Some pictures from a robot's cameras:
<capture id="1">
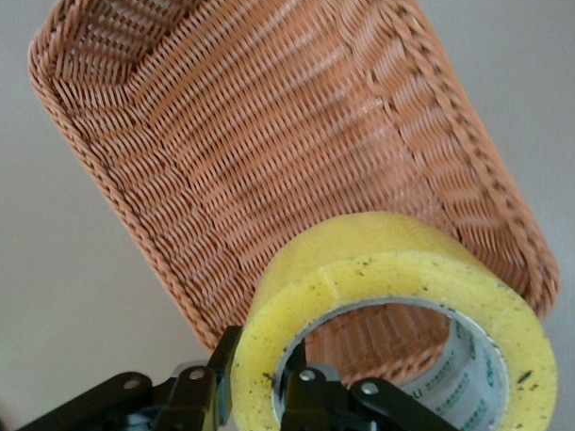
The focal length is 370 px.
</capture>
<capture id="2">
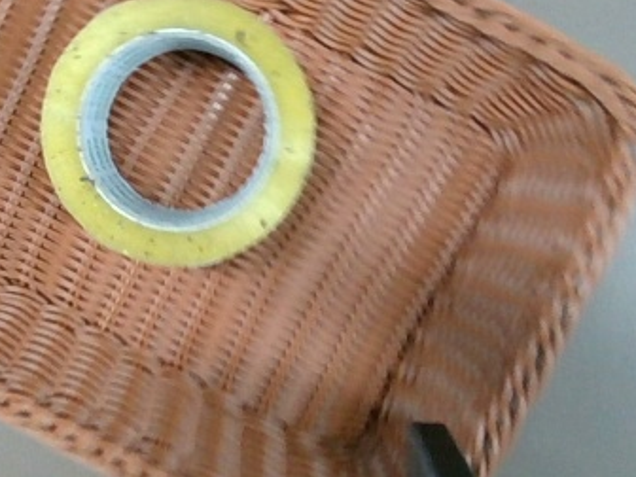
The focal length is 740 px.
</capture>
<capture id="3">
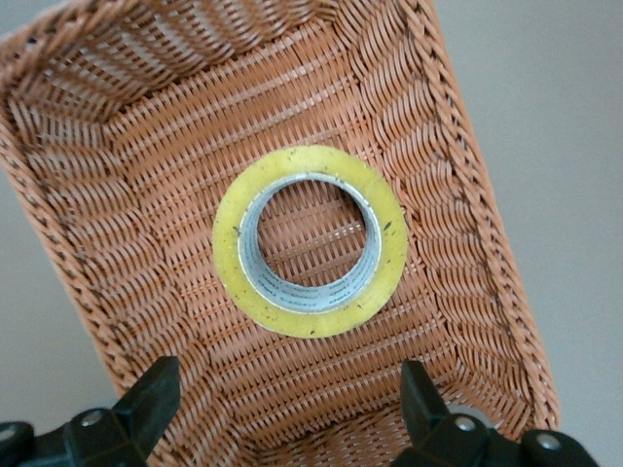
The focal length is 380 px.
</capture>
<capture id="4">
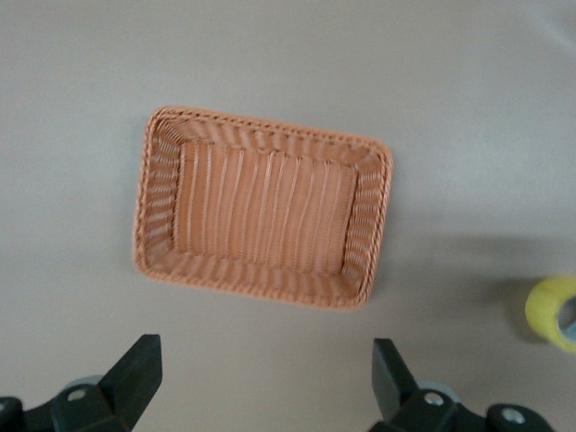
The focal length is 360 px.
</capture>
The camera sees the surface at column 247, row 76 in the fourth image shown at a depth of 21 inches.
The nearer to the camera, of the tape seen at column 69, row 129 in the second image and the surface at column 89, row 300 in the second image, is the tape seen at column 69, row 129 in the second image.
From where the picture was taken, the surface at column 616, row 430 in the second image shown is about 16 inches away.
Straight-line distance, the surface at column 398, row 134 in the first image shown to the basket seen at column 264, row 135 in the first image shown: 4 inches.
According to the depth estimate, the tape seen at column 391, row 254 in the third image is 9 inches from the camera.
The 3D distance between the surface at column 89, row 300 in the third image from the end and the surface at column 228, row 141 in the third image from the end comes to 4 inches.
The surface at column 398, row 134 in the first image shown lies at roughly 11 inches from the camera.
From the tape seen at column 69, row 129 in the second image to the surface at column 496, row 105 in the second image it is 8 inches.
